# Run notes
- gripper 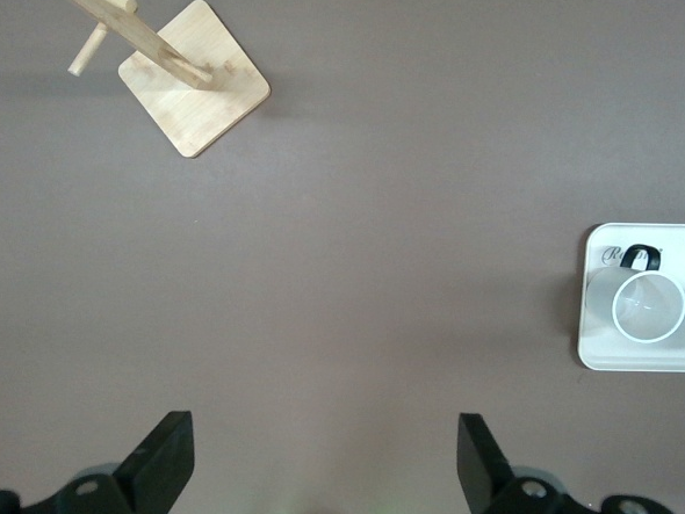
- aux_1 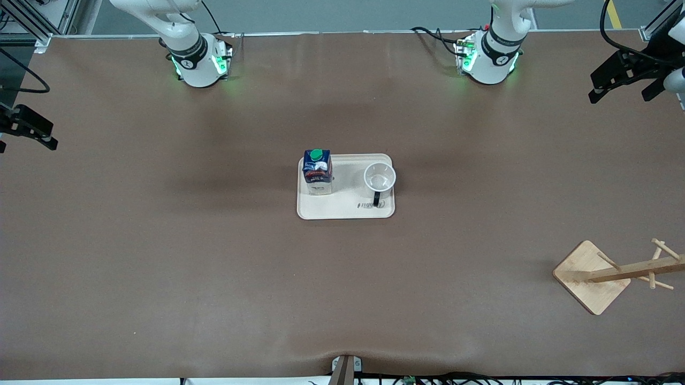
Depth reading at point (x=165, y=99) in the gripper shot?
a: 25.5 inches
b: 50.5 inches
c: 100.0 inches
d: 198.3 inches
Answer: a
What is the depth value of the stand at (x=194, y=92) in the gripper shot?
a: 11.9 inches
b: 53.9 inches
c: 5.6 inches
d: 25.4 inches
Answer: d
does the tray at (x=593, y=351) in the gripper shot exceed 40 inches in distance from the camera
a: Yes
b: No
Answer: b
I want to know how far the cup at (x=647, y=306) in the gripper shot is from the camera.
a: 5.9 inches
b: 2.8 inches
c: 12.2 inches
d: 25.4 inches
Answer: d
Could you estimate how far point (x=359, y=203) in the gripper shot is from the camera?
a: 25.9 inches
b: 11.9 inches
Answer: a
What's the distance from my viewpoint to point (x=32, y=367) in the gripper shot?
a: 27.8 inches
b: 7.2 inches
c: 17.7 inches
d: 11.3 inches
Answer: a
